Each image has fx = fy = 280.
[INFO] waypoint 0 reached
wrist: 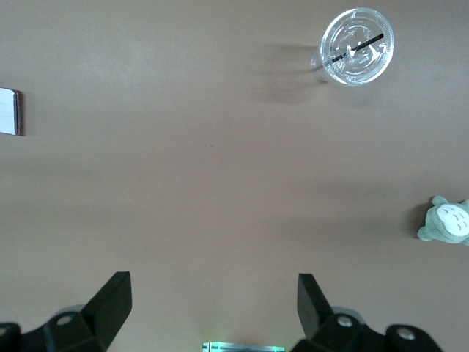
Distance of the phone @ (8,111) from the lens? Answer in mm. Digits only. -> 532
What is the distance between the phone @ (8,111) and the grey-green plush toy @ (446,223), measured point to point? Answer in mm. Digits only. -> 851
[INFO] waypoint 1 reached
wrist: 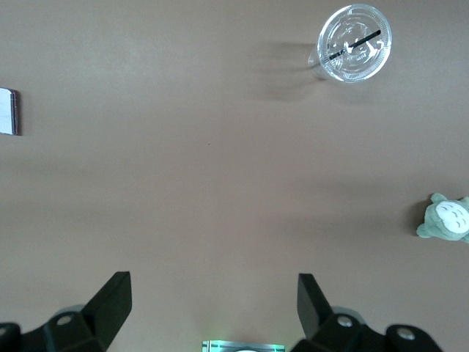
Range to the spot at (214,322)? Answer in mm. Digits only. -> 657
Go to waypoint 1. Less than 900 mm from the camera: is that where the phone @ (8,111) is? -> yes
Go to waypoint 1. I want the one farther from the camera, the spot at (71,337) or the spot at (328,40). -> spot at (328,40)
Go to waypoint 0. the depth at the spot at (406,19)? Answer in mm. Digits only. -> 500
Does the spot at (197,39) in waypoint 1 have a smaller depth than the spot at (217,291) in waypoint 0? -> yes
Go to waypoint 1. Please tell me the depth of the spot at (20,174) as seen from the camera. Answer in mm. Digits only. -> 581
